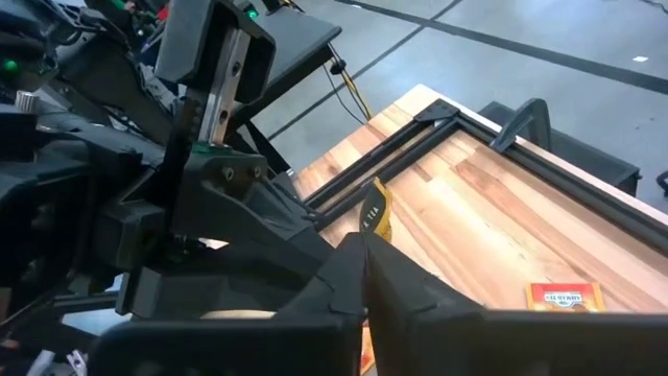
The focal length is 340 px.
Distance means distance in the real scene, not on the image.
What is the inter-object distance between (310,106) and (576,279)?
2458 millimetres

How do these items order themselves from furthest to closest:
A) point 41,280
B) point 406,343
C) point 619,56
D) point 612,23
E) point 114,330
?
1. point 612,23
2. point 619,56
3. point 41,280
4. point 406,343
5. point 114,330

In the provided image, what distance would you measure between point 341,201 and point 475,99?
156.1cm

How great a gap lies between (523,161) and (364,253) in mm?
456

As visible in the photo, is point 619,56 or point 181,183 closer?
point 181,183

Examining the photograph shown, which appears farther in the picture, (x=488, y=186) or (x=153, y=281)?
(x=488, y=186)

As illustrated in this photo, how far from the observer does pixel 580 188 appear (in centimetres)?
40.2

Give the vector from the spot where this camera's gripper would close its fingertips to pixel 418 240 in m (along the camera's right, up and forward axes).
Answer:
(0.113, -0.054, 0.372)

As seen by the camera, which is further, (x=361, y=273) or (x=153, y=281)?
(x=153, y=281)

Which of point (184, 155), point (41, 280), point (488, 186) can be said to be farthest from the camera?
point (488, 186)

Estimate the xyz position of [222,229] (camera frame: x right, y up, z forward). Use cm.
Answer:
(-4.1, -1.5, 12.8)

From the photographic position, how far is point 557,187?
1.403 ft

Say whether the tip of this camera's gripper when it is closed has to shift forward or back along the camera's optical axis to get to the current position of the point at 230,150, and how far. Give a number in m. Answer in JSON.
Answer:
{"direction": "forward", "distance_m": 0.034}

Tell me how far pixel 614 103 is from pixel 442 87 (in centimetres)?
86.7

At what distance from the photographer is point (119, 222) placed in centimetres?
11.9

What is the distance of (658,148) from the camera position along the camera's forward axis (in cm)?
121.1

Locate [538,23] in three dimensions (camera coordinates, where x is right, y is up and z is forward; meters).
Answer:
(1.231, 0.989, 1.990)

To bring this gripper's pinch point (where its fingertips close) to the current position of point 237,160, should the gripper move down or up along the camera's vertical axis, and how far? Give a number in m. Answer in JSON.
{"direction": "up", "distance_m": 0.031}

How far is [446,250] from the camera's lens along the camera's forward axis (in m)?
0.45

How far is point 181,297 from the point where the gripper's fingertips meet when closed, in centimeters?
7.6

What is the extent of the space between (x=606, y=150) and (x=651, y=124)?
7.31 inches

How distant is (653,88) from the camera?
137.1cm

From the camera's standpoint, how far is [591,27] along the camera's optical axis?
1758 mm

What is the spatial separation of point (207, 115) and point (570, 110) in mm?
1795

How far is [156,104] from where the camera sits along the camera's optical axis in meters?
0.43

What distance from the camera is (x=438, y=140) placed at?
1.894ft

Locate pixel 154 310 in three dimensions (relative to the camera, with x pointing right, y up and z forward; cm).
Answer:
(-6.8, -4.6, 12.9)
